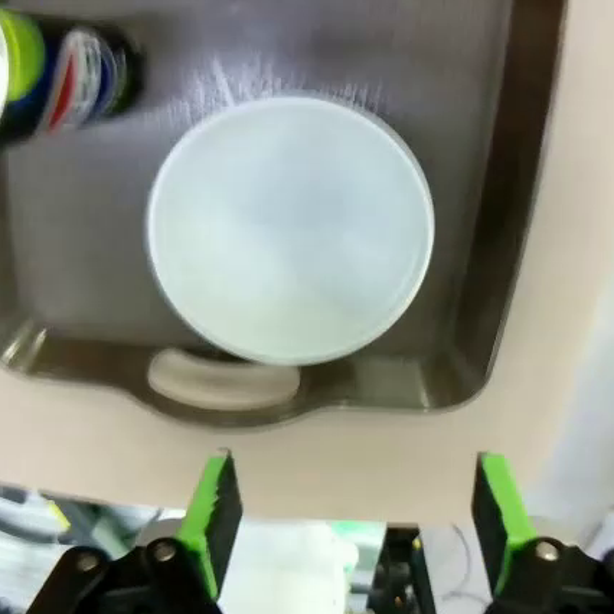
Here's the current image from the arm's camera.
(1) Not the length, the width: how wide is the cut-out handle, in centimeters? Round it. Use a full sentence.
Solution: The real-world width of the cut-out handle is close to 3 centimeters.
(2) Depth reading at the pale grey-blue bowl, in centimeters? Round it. Use a full sentence.
Solution: The range from the camera to the pale grey-blue bowl is 25 centimeters.
(3) hey which is further back, the black drink can or the cut-out handle
Use a full sentence.
Solution: Ranking the black drink can and the cut-out handle by depth, the farther comes out as the cut-out handle.
